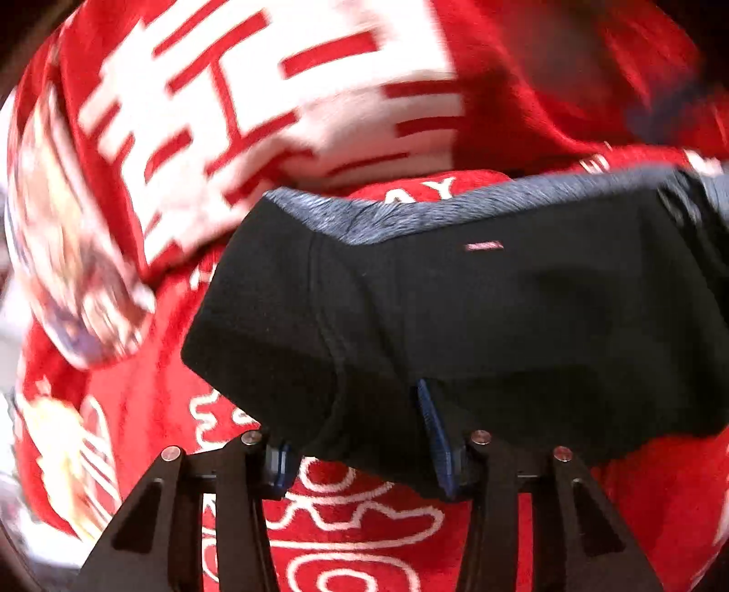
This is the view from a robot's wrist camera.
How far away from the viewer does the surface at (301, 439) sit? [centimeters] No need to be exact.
8 centimeters
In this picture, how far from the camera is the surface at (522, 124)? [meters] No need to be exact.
0.18 meters
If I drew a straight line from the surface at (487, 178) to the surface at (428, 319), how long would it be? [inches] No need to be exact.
6 inches
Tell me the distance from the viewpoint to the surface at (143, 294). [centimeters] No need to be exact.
28 centimeters
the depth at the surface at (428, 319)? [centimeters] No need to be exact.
15 centimeters
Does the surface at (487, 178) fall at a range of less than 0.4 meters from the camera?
Yep
